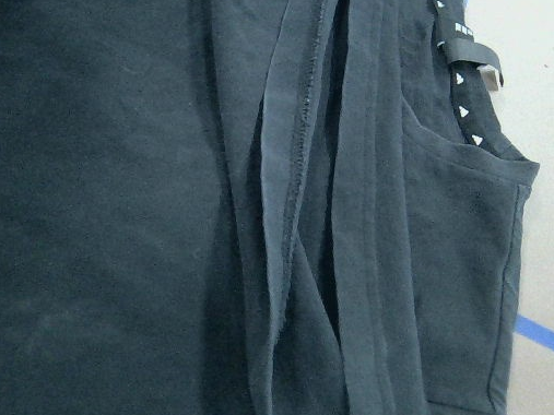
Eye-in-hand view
Question: Which is farther out, the spot at column 450, row 364 or the spot at column 263, row 407?
A) the spot at column 450, row 364
B) the spot at column 263, row 407
Answer: A) the spot at column 450, row 364

Question: what depth is the spot at column 251, row 24 at
A) 10 in
B) 5 in
Answer: A) 10 in

Question: Along the viewing direction, how far away is the spot at column 65, row 386?
A) 4 in
B) 7 in
Answer: B) 7 in

